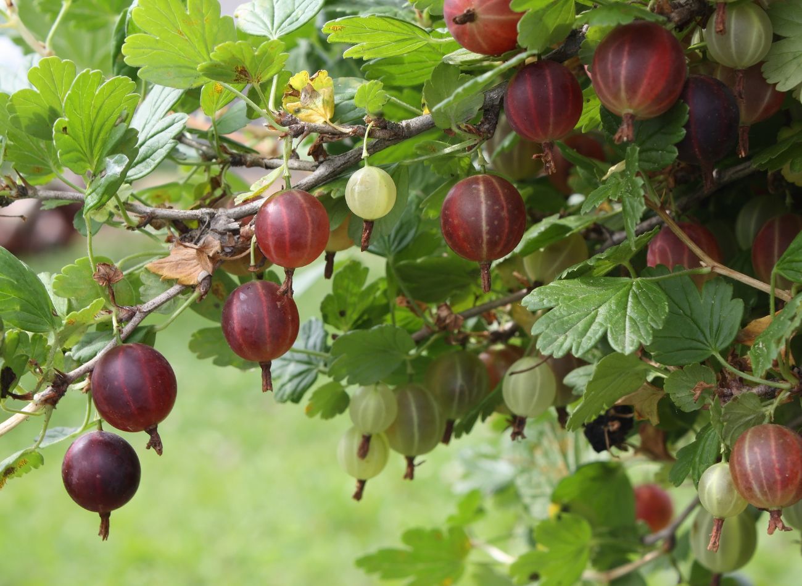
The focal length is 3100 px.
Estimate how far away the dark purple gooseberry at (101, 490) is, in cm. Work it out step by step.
Opposite edges: (96, 430), (105, 539)
Real span: about 2.7 cm
Span in pixels = sqrt((105 - 96)^2 + (539 - 430)^2) = 109 px
Distance = focal length * real span / span in pixels = 3100 * 2.7 / 109 = 76.8 cm
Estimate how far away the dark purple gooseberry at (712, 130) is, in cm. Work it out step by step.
Opposite edges: (714, 78), (706, 186)
Real span: about 2.7 cm
Span in pixels = sqrt((714 - 706)^2 + (186 - 78)^2) = 108 px
Distance = focal length * real span / span in pixels = 3100 * 2.7 / 108 = 77.5 cm
